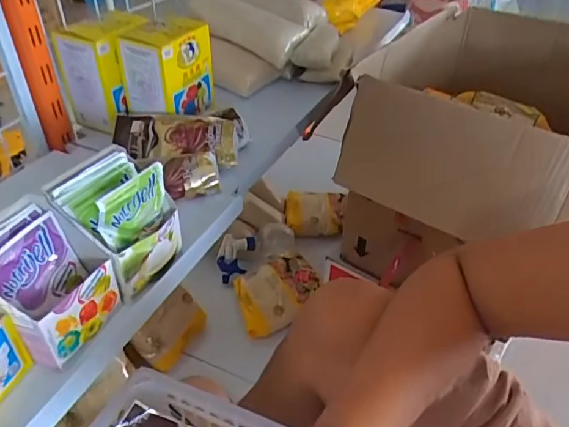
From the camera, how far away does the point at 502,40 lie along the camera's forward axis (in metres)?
0.918

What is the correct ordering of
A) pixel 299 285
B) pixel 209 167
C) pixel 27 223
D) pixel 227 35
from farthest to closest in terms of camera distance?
pixel 299 285
pixel 227 35
pixel 209 167
pixel 27 223

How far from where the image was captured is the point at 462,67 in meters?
0.942

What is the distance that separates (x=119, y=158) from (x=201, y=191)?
0.459ft

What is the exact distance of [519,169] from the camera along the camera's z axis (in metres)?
0.527

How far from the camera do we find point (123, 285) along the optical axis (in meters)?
0.461

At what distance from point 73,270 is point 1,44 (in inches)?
13.16

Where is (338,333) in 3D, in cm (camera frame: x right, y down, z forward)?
(4.8, 10.6, 42.1)

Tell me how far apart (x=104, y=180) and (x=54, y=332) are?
0.140 meters

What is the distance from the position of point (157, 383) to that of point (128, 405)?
0.099ft

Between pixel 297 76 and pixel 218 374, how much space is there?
563mm

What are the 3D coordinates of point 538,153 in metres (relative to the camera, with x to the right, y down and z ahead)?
(0.289, -0.069, 0.527)

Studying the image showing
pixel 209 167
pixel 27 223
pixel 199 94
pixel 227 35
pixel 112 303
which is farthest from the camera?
pixel 227 35

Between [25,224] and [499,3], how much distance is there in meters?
2.082

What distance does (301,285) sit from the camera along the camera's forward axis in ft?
3.296

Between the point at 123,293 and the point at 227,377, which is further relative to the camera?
the point at 227,377

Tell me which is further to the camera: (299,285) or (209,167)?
(299,285)

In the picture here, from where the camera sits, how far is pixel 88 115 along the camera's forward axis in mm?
718

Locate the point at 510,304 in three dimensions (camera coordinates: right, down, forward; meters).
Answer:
(0.174, 0.070, 0.356)

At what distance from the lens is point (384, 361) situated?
0.331 meters

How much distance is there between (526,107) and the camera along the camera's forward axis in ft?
2.825

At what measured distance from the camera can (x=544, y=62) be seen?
823 millimetres

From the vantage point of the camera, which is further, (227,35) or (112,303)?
(227,35)
